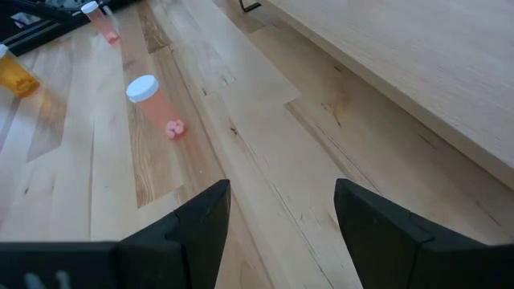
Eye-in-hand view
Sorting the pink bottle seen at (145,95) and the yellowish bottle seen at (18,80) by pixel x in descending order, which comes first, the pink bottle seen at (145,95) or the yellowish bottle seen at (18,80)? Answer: the pink bottle
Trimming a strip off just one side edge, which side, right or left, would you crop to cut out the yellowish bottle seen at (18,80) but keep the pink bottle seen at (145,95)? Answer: left
